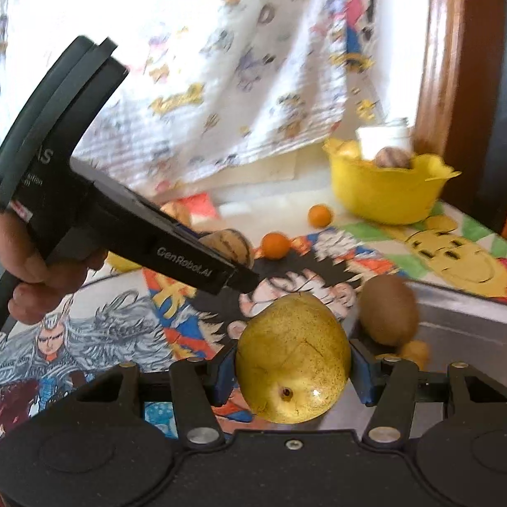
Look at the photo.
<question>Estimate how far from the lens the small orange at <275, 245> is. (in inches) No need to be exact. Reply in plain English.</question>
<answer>The distance from the camera to the small orange at <275, 245> is 13 in.</answer>
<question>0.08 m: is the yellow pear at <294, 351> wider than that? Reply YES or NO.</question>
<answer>NO</answer>
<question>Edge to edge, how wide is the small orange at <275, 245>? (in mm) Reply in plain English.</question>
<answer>The breadth of the small orange at <275, 245> is about 33 mm.</answer>
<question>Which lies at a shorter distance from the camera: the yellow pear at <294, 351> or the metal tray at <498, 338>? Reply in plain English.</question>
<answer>Looking at the yellow pear at <294, 351> and the metal tray at <498, 338>, the camera sits closer to the yellow pear.</answer>
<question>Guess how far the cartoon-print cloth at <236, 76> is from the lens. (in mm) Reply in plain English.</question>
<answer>Seen from the camera, the cartoon-print cloth at <236, 76> lies at a depth of 361 mm.</answer>
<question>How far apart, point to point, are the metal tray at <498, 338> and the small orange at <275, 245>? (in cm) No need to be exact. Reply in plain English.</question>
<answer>Taking depth into account, the metal tray at <498, 338> and the small orange at <275, 245> are 26 cm apart.</answer>
